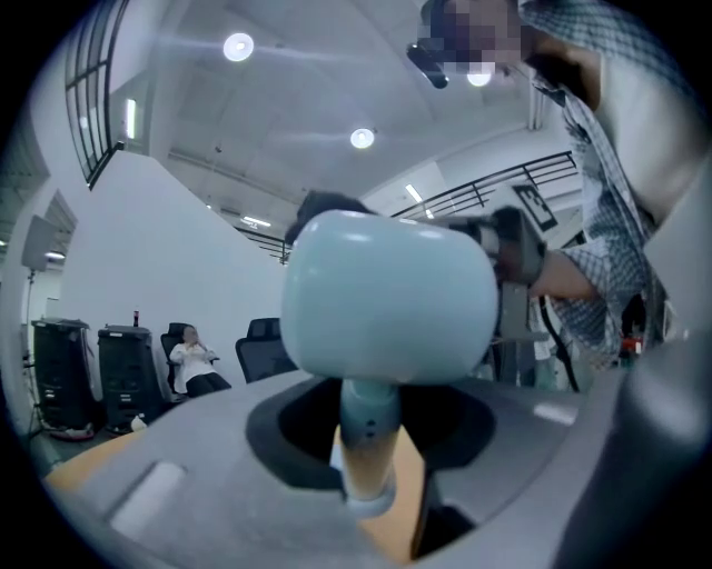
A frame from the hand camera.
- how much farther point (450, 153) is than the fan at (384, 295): 3.0 metres.
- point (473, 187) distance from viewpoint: 2.8 metres.
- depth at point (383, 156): 3.6 metres.
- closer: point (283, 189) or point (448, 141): Point (448, 141).
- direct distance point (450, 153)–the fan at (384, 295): 4.8 metres.
